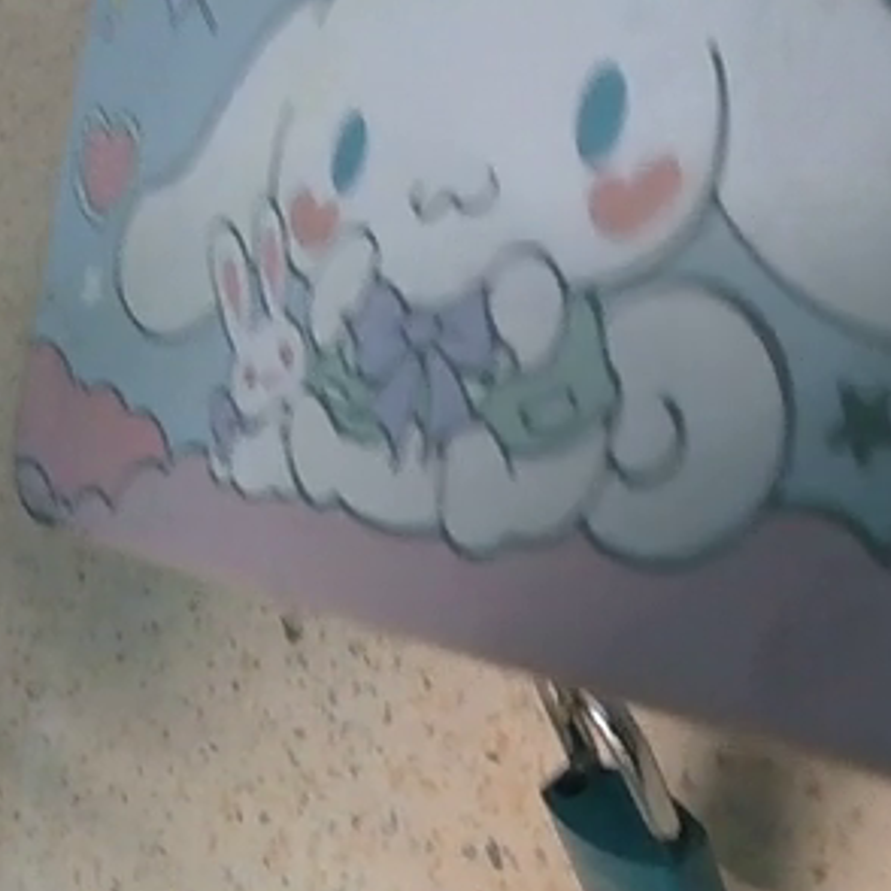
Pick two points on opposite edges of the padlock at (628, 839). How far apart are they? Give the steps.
Physical size: about 1.6 cm
Edges: (574, 863), (688, 814)
Apparent size = sqrt((688 - 574)^2 + (863 - 814)^2) = 124 px
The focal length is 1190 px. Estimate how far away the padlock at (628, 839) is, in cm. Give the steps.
Depth = focal length * physical size / apparent size = 1190 * 1.6 / 124 = 15.4 cm
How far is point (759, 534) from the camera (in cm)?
8.2
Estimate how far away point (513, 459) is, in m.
0.098
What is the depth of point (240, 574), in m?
0.123
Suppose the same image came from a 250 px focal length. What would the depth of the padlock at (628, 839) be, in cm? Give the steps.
Depth = focal length * physical size / apparent size = 250 * 1.6 / 124 = 3.2 cm
